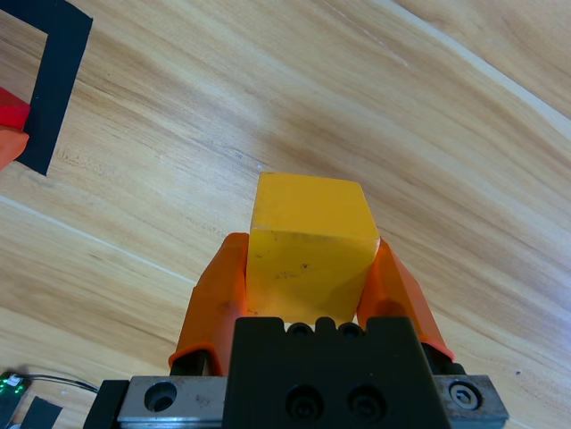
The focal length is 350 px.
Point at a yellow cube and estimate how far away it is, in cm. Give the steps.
Position in the image: (314, 234)
Endpoints: (249, 243), (374, 258)
Apparent size = √((374 - 249)² + (258 - 243)²) = 126 px
Real size ≈ 4.4 cm
Distance = focal length · real size / apparent size = 350 · 4.4 / 126 = 12.2 cm
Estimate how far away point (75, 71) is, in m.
0.202
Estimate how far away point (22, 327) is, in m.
0.272
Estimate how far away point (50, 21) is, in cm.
19.2
